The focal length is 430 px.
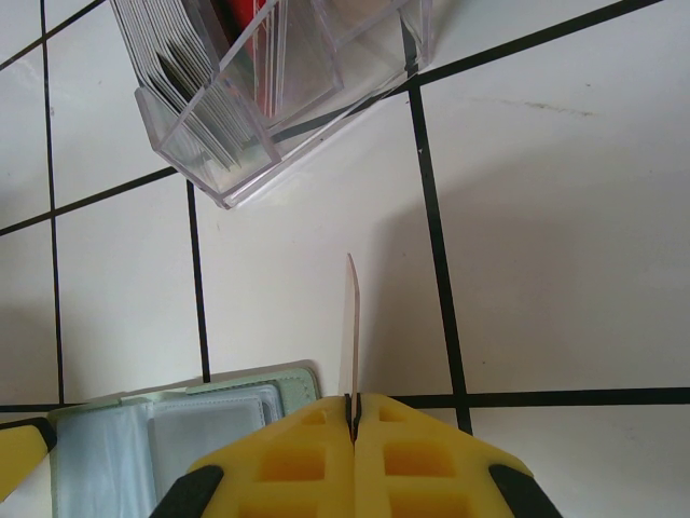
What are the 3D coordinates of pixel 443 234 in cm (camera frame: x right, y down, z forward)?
(3.0, -0.9, 13.0)

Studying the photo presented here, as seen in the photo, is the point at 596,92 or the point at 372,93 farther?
the point at 372,93

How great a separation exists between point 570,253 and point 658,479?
59mm

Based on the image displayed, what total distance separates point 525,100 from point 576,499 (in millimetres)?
109

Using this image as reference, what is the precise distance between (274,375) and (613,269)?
113mm

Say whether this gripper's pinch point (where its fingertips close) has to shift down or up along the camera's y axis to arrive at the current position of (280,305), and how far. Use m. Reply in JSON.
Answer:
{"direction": "up", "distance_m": 0.019}

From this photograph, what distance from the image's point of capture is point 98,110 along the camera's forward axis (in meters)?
0.209

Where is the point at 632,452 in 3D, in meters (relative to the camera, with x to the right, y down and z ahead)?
(0.072, 0.047, 0.106)

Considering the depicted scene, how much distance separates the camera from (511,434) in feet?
0.388

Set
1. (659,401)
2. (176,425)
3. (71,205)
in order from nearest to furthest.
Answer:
(659,401) < (176,425) < (71,205)

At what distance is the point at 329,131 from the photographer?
149mm

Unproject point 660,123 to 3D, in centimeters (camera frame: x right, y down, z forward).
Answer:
(8.0, -3.5, 10.6)

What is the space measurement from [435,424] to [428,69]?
108 millimetres

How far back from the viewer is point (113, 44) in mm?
206

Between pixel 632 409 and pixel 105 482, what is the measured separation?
21.2 cm

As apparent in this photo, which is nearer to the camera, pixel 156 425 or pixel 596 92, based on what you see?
pixel 596 92

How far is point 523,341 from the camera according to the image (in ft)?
0.388

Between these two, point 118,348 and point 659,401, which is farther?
point 118,348

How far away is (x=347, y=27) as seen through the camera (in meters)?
0.114

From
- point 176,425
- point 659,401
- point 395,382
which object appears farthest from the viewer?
point 176,425

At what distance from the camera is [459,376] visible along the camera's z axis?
0.126 meters

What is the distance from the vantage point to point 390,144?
0.455ft

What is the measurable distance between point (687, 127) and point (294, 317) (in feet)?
0.409

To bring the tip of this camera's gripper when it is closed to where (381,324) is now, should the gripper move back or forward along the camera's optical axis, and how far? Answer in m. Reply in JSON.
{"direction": "forward", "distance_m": 0.044}

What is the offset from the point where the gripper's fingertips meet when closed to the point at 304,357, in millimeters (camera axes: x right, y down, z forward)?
(-16, -1, 57)

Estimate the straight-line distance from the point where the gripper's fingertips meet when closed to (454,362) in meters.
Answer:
0.046

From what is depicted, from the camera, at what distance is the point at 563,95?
11.6 cm
